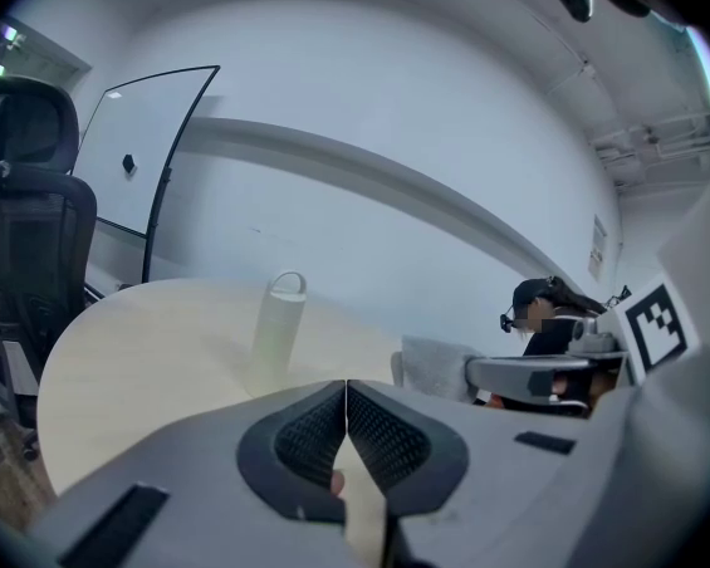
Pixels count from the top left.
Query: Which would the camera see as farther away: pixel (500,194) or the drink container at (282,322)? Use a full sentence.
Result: Looking at pixel (500,194) and the drink container at (282,322), the one further back is pixel (500,194).
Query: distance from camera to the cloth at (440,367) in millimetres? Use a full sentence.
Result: The distance between the lens and the cloth at (440,367) is 169 mm.
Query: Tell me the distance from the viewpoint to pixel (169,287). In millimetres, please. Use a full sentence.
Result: The photo places pixel (169,287) at a depth of 436 mm.
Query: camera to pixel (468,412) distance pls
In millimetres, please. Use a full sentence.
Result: Pixel (468,412) sits 64 mm from the camera.
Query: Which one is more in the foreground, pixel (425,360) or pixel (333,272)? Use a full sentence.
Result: In this photo, of pixel (425,360) and pixel (333,272), the one closer to the camera is pixel (425,360).
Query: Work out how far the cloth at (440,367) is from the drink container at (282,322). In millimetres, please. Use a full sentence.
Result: Measured in 3D, the distance from the cloth at (440,367) to the drink container at (282,322) is 193 mm.
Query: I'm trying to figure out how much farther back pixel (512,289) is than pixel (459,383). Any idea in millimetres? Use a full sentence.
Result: From the viewpoint, pixel (512,289) is farther than pixel (459,383) by approximately 890 mm.
